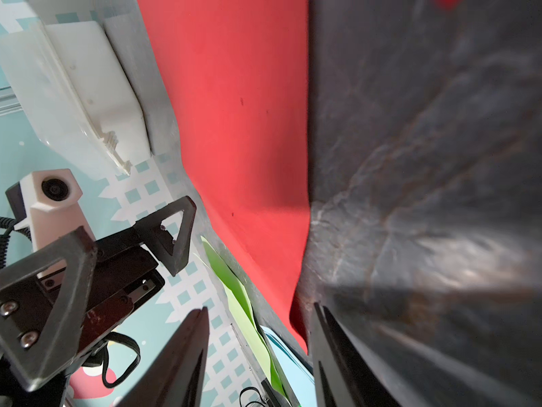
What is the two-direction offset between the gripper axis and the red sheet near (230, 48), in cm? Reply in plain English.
For the TCP to aim directly at the red sheet, the required in-plane correction is 0.9 centimetres left and 9.5 centimetres up.

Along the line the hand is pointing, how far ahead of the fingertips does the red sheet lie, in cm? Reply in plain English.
In the gripper's forward direction, the gap from the tips to the red sheet measures 2.6 centimetres.

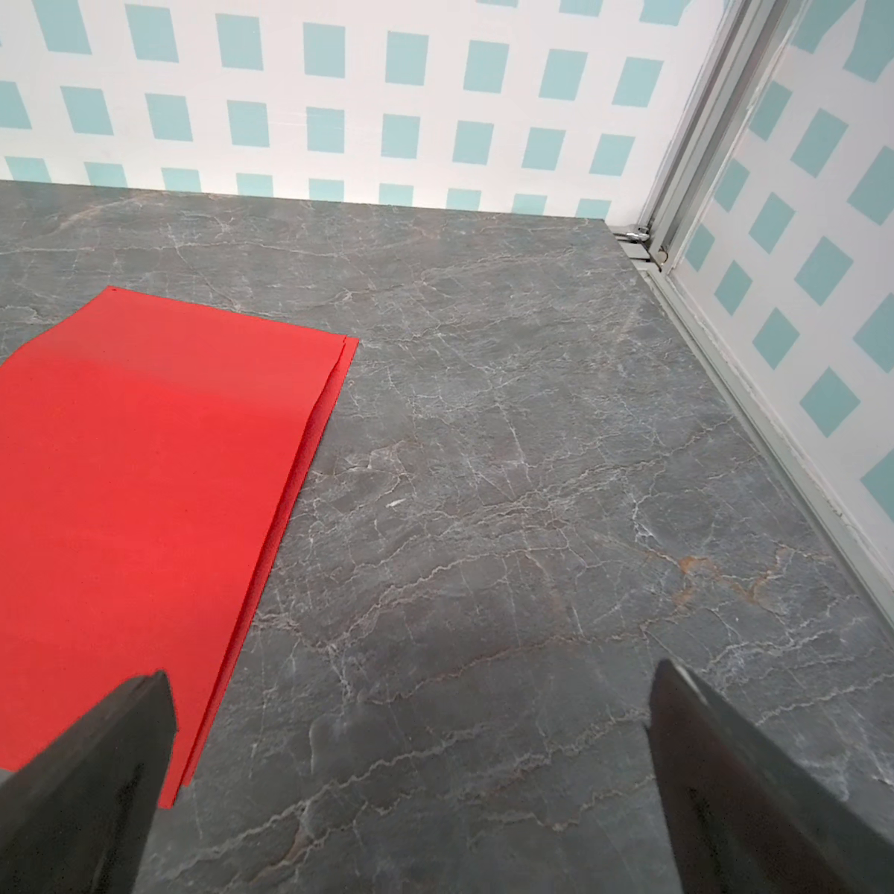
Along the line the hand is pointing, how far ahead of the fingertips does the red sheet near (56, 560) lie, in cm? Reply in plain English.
In the gripper's forward direction, the gap from the tips to the red sheet measures 8.8 centimetres.

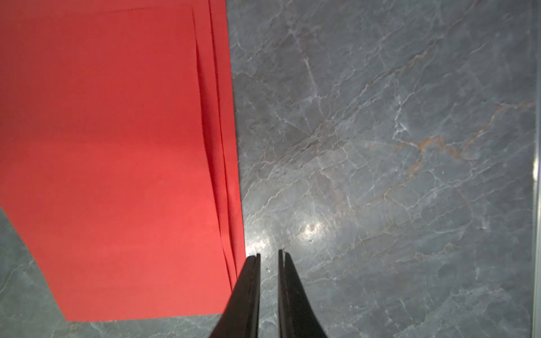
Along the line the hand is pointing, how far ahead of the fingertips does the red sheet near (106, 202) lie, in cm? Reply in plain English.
In the gripper's forward direction, the gap from the tips to the red sheet near (106, 202) measures 4.7 centimetres.

